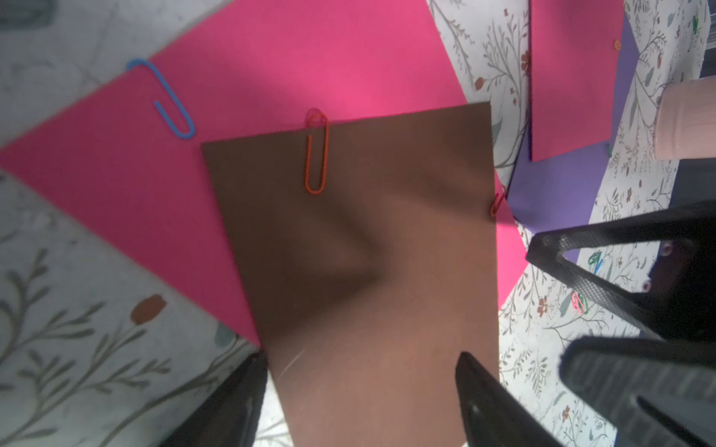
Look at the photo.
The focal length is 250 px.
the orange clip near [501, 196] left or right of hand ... right
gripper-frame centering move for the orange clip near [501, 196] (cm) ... right 9.4, up 2.8
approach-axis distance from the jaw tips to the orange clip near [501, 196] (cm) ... 9.2
